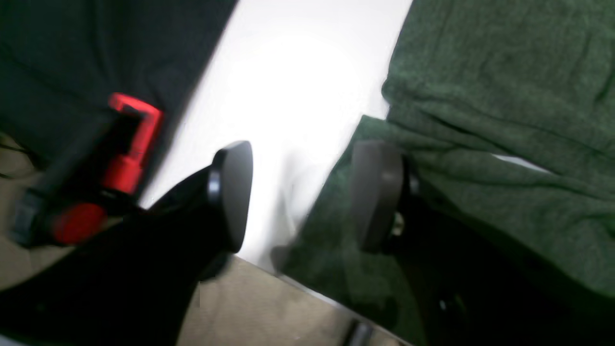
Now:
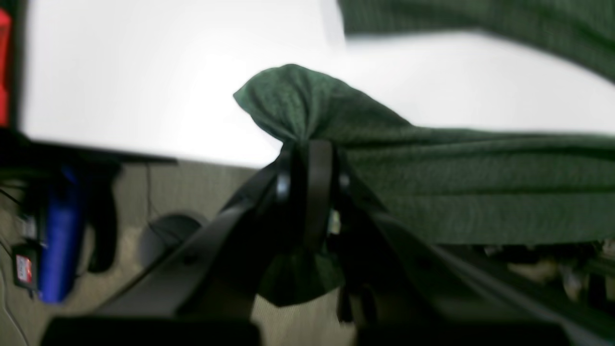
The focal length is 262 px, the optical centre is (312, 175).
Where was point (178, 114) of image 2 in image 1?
[255, 225]
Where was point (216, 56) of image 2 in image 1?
[302, 189]
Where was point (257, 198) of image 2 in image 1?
on the gripper
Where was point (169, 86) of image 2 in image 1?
[257, 201]
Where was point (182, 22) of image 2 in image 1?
[284, 156]
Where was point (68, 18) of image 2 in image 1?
[201, 128]
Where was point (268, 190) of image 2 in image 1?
on the gripper
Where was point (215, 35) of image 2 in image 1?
[307, 173]
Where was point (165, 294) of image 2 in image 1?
on the gripper
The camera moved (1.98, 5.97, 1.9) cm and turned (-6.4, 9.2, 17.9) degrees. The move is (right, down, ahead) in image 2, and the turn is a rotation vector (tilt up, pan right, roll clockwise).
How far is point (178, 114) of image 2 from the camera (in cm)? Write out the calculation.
In image 1: (255, 225)
Lens distortion: small
Corrected for the turn = (255, 225) rotated by (6.4, -9.2, -17.9) degrees = (226, 219)
Shift in y = 219 − 114 = 105 px
Pixels from centre = 219 − 175 = 44 px
Depth = (focal length × move down − pixels from centre × move ahead) / shift = (262 × 5.97 − 44 × 1.9) / 105 = (1564.14 − 83.6) / 105 = 1480.54 / 105 = 14.1 cm
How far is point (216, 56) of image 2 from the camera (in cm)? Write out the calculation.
In image 1: (302, 189)
Lens distortion: small
Corrected for the turn = (302, 189) rotated by (6.4, -9.2, -17.9) degrees = (260, 169)
Shift in y = 169 − 56 = 113 px
Pixels from centre = 169 − 175 = -6 px
Depth = (focal length × move down − pixels from centre × move ahead) / shift = (262 × 5.97 − (-6) × 1.9) / 113 = (1564.14 − (-11.4)) / 113 = 1575.54 / 113 = 13.9 cm
